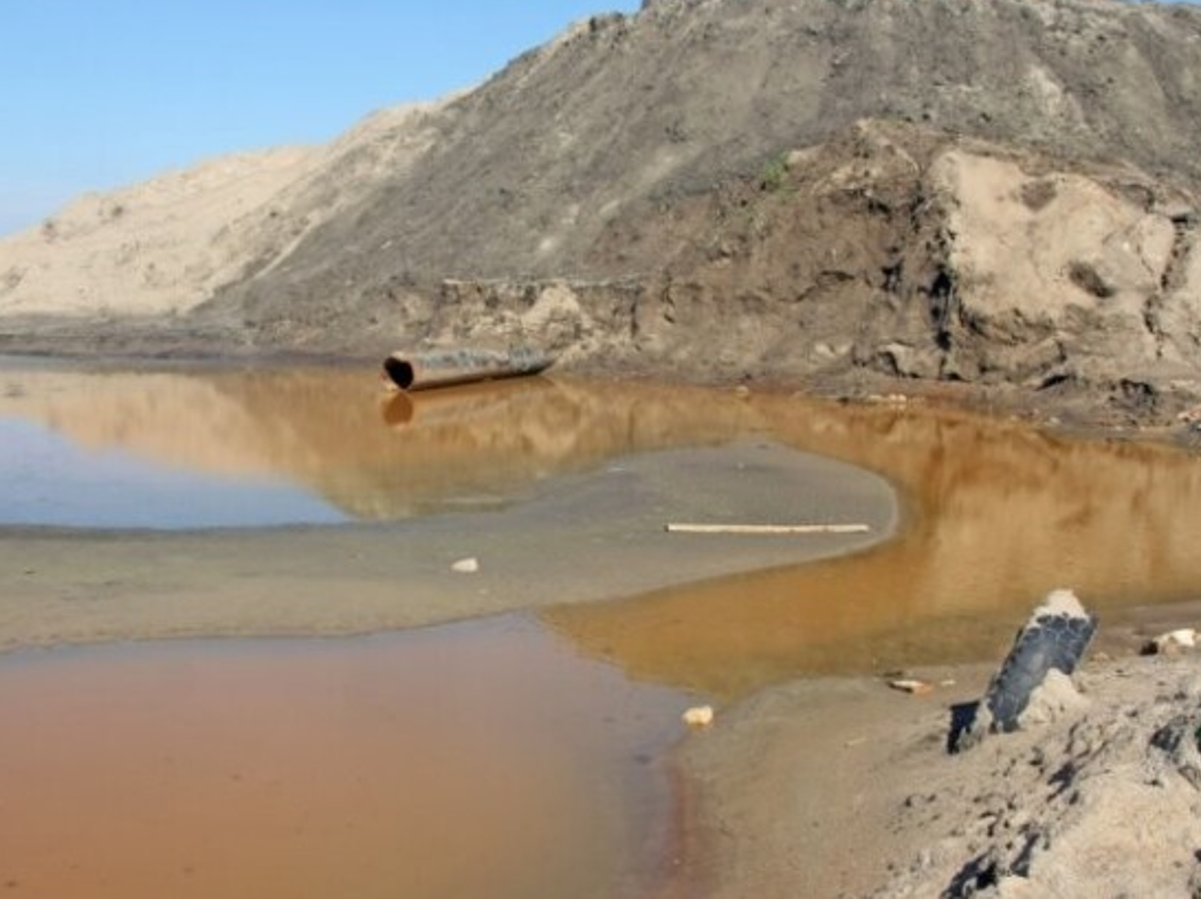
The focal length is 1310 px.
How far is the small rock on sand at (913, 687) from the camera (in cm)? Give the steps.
Opposite edges: (888, 685), (932, 687)
True size ≈ 32.0 cm
Size in pixels = √((932 − 888)² + (687 − 685)²) = 44 px
Distance = focal length × true size / size in pixels = 1310 × 32.0 / 44 = 952.7 cm
